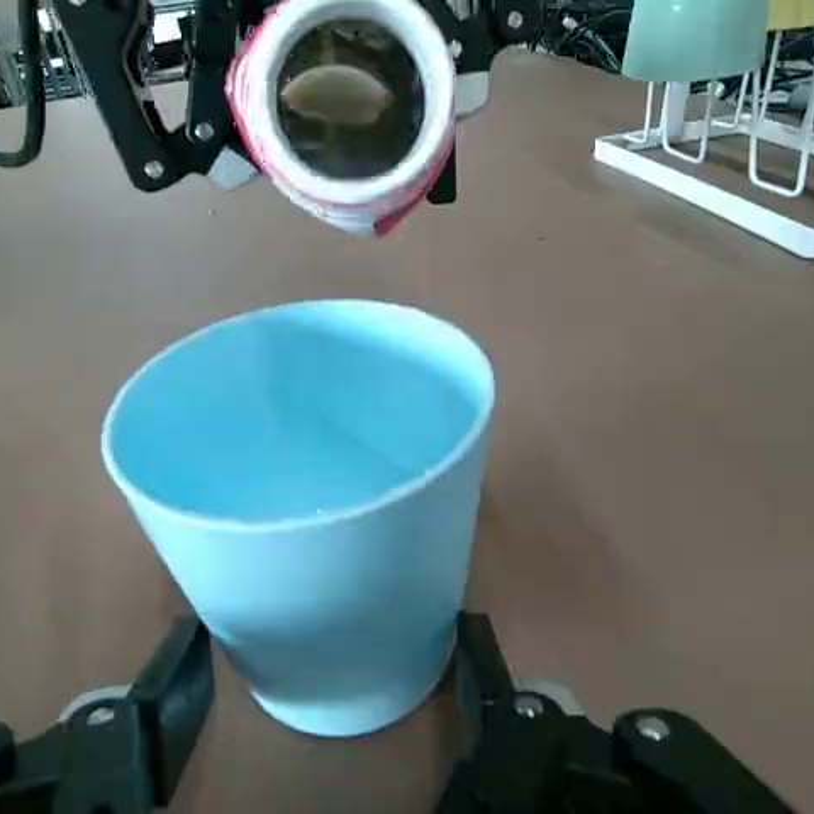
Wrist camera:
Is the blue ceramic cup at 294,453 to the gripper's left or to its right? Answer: Left
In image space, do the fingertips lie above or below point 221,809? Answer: Above
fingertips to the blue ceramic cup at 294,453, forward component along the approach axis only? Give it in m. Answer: 0.020m
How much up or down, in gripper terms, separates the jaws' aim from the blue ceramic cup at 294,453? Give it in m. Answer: 0.041m up
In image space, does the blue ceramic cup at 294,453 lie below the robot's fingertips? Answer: No
